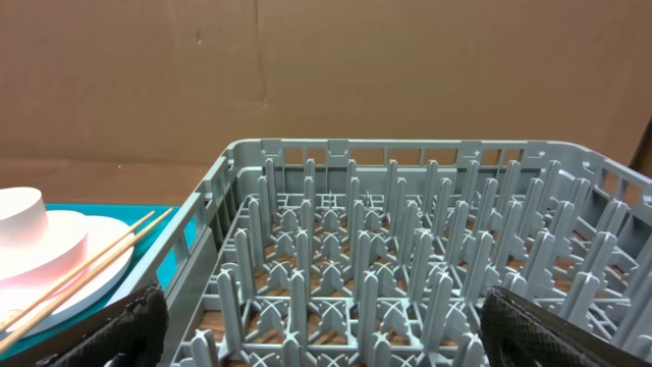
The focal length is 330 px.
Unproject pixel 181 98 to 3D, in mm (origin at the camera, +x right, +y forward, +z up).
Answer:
(-254, 592, 150)

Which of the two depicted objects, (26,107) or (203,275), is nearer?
(203,275)

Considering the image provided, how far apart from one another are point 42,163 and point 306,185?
0.58 m

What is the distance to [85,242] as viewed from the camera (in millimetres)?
338

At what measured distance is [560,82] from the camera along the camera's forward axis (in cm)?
54.4

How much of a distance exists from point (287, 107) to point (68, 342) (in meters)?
0.55

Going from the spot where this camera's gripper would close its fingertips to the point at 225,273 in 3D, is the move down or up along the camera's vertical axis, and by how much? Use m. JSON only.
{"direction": "down", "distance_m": 0.029}

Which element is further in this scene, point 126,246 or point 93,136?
point 93,136

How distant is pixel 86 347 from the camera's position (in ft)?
0.21

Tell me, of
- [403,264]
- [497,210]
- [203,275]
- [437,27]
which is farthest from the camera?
[437,27]

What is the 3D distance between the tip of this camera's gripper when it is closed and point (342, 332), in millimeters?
213

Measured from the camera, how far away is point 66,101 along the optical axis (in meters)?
0.61

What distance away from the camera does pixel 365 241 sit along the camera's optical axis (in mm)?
288

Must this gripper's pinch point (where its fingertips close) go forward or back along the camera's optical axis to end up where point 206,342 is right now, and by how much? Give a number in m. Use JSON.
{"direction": "forward", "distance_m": 0.088}

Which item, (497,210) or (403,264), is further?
(497,210)

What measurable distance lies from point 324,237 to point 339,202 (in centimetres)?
8.5

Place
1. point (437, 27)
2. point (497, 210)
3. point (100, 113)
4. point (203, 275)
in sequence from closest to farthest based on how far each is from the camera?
point (203, 275)
point (497, 210)
point (437, 27)
point (100, 113)

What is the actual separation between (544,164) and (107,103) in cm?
74.0

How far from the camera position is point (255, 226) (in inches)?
13.40

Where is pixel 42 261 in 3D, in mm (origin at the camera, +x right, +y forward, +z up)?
(-256, 299, -72)

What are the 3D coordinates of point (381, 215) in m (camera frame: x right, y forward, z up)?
(0.080, 0.454, -0.046)

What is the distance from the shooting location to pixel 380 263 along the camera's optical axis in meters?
0.38

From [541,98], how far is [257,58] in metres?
0.49

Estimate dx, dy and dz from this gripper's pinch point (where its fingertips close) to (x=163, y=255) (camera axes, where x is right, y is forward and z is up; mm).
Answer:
(-121, 156, -21)

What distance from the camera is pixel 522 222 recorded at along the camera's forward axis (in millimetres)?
421

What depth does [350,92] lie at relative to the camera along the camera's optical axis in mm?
571

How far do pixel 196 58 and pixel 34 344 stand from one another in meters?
0.45
